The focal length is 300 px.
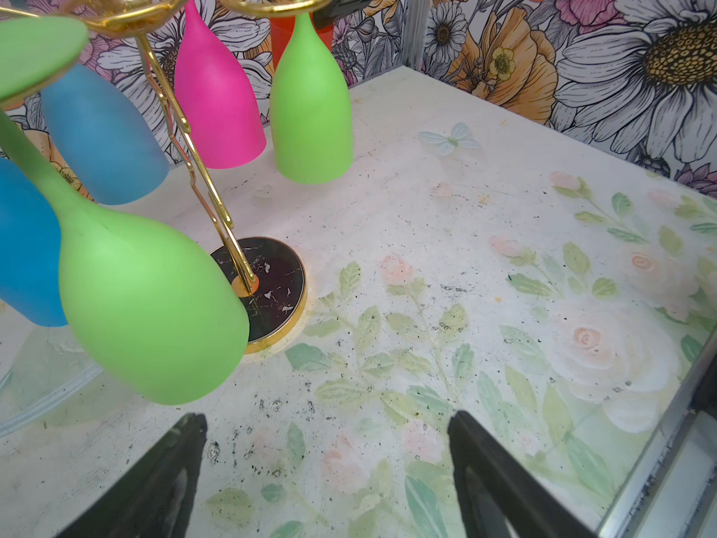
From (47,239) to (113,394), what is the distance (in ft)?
0.710

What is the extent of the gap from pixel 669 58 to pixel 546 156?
0.207 m

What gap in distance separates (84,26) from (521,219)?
1.670ft

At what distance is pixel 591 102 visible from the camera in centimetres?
62.0

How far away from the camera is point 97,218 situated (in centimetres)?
11.6

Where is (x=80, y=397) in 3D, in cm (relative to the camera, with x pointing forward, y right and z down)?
(30.7, -30.8, 13.3)

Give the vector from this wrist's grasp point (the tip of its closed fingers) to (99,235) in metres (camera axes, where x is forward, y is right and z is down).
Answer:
(0.021, -0.098, -0.061)

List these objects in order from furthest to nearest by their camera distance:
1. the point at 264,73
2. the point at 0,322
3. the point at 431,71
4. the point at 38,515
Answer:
the point at 431,71 → the point at 264,73 → the point at 0,322 → the point at 38,515

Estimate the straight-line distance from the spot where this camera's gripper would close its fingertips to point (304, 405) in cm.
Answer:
24.1

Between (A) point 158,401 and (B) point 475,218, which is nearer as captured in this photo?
(A) point 158,401

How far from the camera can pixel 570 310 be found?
392 millimetres

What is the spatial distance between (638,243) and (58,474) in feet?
2.389

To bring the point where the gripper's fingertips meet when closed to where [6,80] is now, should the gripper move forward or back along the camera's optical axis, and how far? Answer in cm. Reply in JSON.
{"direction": "back", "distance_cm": 3.1}

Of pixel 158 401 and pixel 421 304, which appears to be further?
pixel 421 304

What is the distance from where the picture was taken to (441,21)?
739 mm

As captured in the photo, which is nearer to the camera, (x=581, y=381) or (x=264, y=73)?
(x=581, y=381)

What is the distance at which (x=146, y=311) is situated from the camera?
13.1 cm

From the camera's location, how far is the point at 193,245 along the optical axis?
0.158 meters

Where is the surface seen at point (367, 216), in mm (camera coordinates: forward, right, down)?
(473, 11, -77)

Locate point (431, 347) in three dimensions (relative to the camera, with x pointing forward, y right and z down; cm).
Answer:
(35.9, 8.0, 8.3)

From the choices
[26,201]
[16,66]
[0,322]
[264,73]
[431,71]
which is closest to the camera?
[16,66]

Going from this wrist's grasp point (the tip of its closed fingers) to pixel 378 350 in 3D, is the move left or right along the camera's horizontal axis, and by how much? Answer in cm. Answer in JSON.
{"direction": "right", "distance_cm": 3.1}

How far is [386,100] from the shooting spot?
2.236 feet

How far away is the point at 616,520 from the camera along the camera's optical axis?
0.283m

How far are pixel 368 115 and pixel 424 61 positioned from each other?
32.7 cm

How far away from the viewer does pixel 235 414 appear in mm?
308

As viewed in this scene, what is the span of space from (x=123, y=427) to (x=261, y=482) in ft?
0.514
